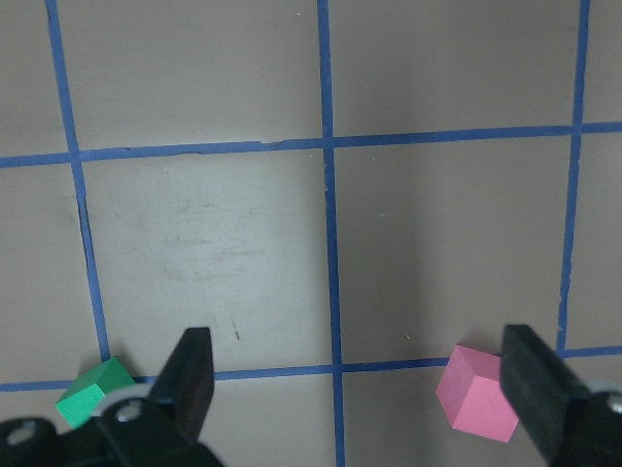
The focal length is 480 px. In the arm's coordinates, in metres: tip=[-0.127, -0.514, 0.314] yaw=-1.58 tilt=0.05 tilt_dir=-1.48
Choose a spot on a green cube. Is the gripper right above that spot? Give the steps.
Green cube: at (108, 376)
Going straight down, the gripper lands at: (324, 193)
Error right in the picture ≈ -0.216 m
Error up in the picture ≈ -0.176 m
Picture right, in the arm's axes = (cos(yaw), sin(yaw)) = (cos(-1.58), sin(-1.58)) = (-0.009, -1.000)
Picture up, in the arm's axes = (-sin(yaw), cos(yaw)) = (1.000, -0.009)
Move = error right × picture right + error up × picture up = -0.216 × (-0.009, -1.000) + (-0.176) × (1.000, -0.009) = (-0.174, 0.218) m
Goal = tip + move = (-0.127, -0.514) + (-0.174, 0.218) = (-0.301, -0.296) m
Distance to move = √((-0.174)² + 0.218²) = 0.279 m
Lined up (within 0.02 m)? 0.279 ≥ 0.02, so no
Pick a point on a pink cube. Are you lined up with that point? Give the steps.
Pink cube: at (474, 402)
Going straight down, the gripper lands at: (324, 193)
Error right in the picture ≈ 0.138 m
Error up in the picture ≈ -0.195 m
Picture right, in the arm's axes = (cos(yaw), sin(yaw)) = (cos(-1.58), sin(-1.58)) = (-0.009, -1.000)
Picture up, in the arm's axes = (-sin(yaw), cos(yaw)) = (1.000, -0.009)
Move = error right × picture right + error up × picture up = 0.138 × (-0.009, -1.000) + (-0.195) × (1.000, -0.009) = (-0.196, -0.136) m
Goal = tip + move = (-0.127, -0.514) + (-0.196, -0.136) = (-0.323, -0.650) m
Distance to move = √((-0.196)² + (-0.136)²) = 0.239 m
Lined up (within 0.02 m)? 0.239 ≥ 0.02, so no
